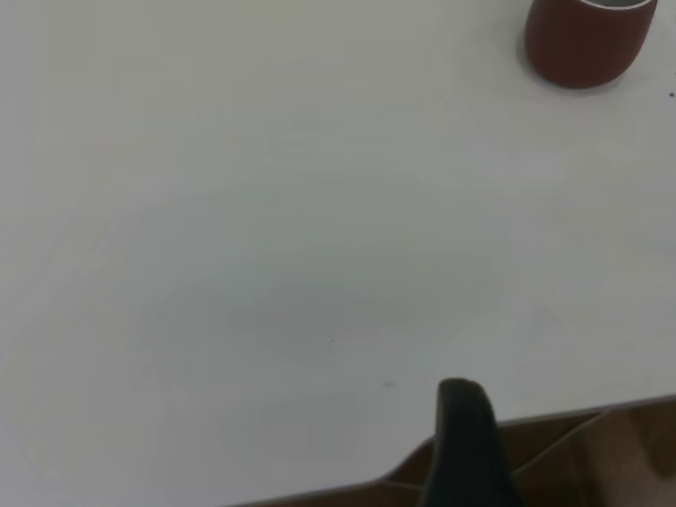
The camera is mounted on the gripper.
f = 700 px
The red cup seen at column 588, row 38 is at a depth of 515 mm.
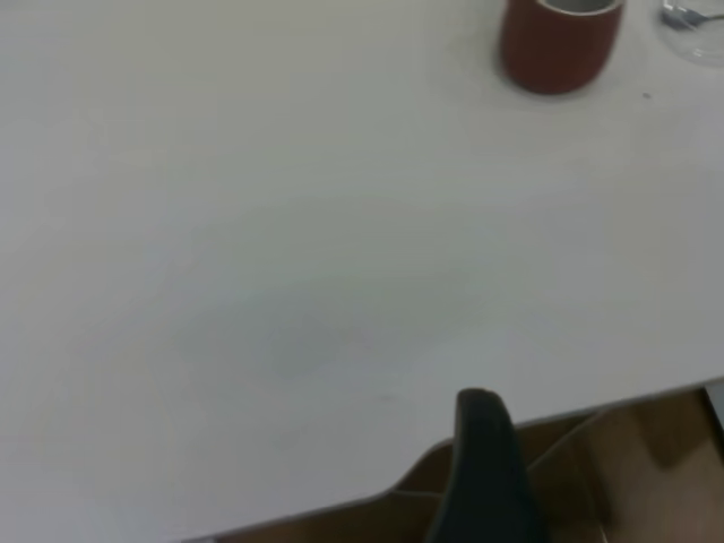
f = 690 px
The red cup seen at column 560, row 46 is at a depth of 521 mm.
